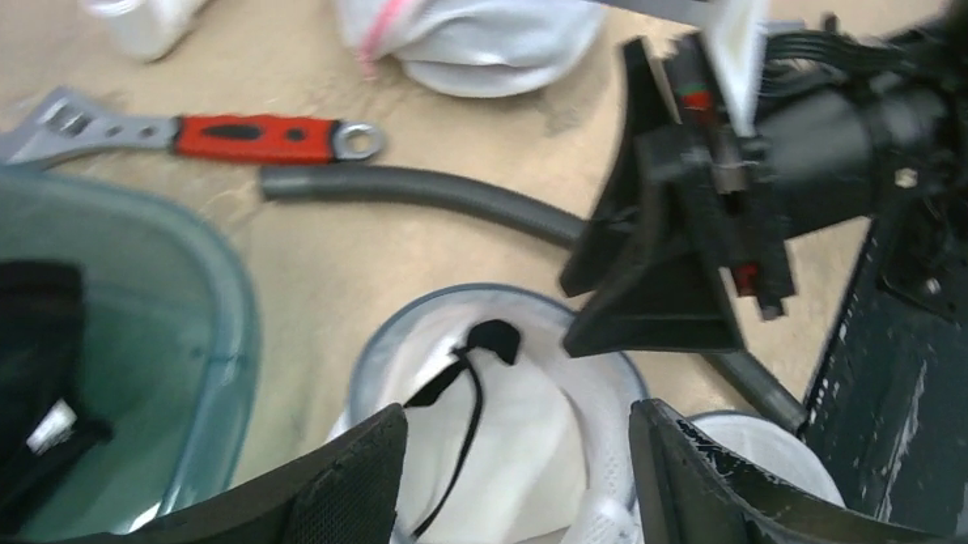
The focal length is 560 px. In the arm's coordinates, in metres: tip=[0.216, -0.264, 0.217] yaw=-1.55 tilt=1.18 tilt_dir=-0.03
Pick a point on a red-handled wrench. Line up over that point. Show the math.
Red-handled wrench: pixel (68, 128)
Spot straight below the gripper: (507, 473)
Error right in the image: about -0.291 m
Error up in the image: about 0.213 m
Image right, in the arm's axes = (cos(yaw), sin(yaw)) = (cos(-1.55), sin(-1.55)) = (0.021, -1.000)
Image up, in the arm's axes = (-sin(yaw), cos(yaw)) = (1.000, 0.021)
Move = error right * image right + error up * image up = -0.291 * (0.021, -1.000) + 0.213 * (1.000, 0.021) = (0.207, 0.295) m
Goal = tip + move = (0.216, -0.264) + (0.207, 0.295) = (0.423, 0.031) m
Distance to move = sqrt(0.207^2 + 0.295^2) = 0.360 m
Lined up to begin with (within 0.02 m)? 0.360 >= 0.02, so no
